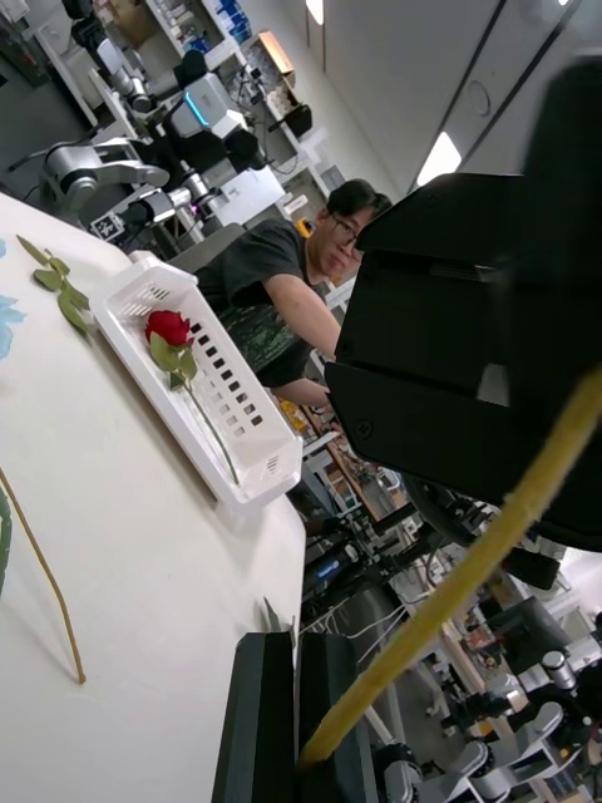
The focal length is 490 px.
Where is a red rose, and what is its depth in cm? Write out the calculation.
Position in the image: (172, 328)
Edges: (147, 323), (188, 332)
Apparent span = sqrt((188 - 147)**2 + (332 - 323)**2) = 42 px
Real span ~ 6.8 cm
Distance = focal length * real span / apparent span = 490 * 6.8 / 42 = 79.3 cm
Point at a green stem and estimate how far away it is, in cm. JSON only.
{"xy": [187, 385], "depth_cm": 81.0}
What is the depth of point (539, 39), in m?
2.636
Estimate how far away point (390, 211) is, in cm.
10.9
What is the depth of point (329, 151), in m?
5.700
